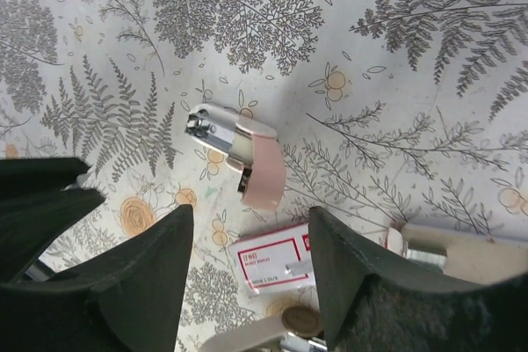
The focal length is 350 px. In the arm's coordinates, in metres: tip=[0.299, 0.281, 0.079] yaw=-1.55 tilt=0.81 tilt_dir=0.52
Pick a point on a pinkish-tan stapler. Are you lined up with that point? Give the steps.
Pinkish-tan stapler: pixel (243, 146)
Spot straight below the gripper: (257, 210)
Error right in the image ≈ -0.031 m
Error up in the image ≈ 0.023 m
Image right, in the arm's axes = (cos(yaw), sin(yaw)) = (cos(-1.55), sin(-1.55)) = (0.021, -1.000)
Image up, in the arm's axes = (-sin(yaw), cos(yaw)) = (1.000, 0.021)
Move = error right * image right + error up * image up = -0.031 * (0.021, -1.000) + 0.023 * (1.000, 0.021) = (0.022, 0.031) m
New position = tip + move = (0.299, 0.281) + (0.022, 0.031) = (0.321, 0.312) m
Length of the move = sqrt(0.022^2 + 0.031^2) = 0.038 m
Lined up (within 0.02 m)? 0.038 >= 0.02, so no
